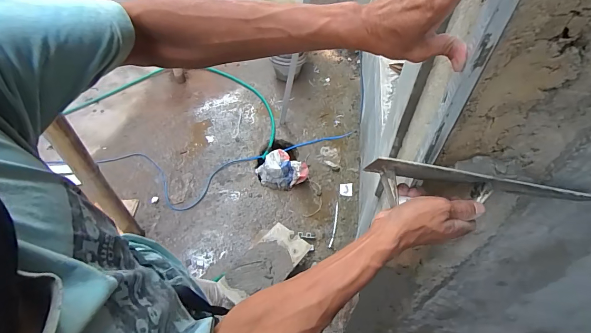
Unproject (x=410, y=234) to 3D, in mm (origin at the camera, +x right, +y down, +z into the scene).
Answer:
(132, 78, 385)

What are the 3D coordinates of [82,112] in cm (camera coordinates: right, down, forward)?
(-134.5, -34.1, 210.6)

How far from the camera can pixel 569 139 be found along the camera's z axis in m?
0.391

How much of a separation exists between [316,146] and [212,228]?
77.2 cm

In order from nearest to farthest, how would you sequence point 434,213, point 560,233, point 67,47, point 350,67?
point 67,47 → point 434,213 → point 560,233 → point 350,67

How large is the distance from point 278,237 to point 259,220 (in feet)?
0.598

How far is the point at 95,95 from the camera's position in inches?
85.91

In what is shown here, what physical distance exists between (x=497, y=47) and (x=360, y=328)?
1.133 meters

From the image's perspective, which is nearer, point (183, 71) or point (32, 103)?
point (32, 103)

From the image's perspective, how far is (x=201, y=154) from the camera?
1909 mm

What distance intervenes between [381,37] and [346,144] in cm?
163.4

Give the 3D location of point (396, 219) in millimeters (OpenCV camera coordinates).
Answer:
(119, 63, 390)

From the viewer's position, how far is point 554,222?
517 millimetres

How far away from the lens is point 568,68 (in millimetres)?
324

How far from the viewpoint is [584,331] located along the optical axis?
85.3 cm

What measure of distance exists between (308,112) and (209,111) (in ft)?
2.072

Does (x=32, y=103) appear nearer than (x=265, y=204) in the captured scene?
Yes

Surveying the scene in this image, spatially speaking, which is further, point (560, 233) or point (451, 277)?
point (451, 277)

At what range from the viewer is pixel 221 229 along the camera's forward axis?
5.307 ft

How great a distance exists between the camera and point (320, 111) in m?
2.177

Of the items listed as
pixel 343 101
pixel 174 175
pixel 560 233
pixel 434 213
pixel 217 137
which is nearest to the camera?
pixel 434 213

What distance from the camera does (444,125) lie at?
0.404 meters

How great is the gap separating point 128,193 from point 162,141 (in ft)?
1.264
